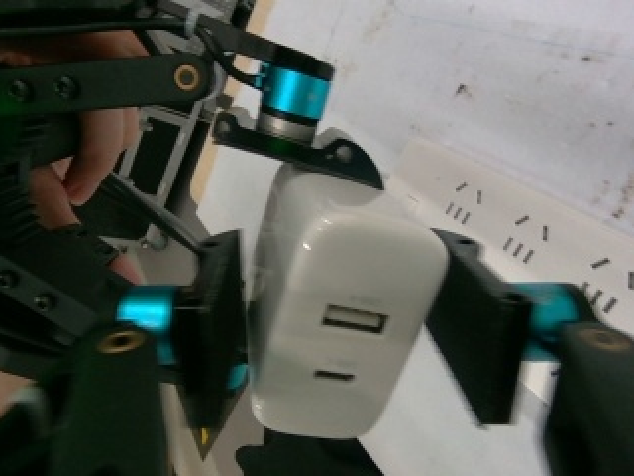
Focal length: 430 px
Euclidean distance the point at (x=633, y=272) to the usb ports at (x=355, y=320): 16.0 cm
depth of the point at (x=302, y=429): 11.8 cm
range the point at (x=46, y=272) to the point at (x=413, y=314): 9.9 cm
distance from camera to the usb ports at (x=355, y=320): 10.1 cm
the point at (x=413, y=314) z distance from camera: 8.7 cm
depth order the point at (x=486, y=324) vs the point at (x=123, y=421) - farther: The point at (x=486, y=324)
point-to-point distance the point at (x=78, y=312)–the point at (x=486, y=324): 10.3 cm
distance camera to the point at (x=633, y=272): 19.6 cm
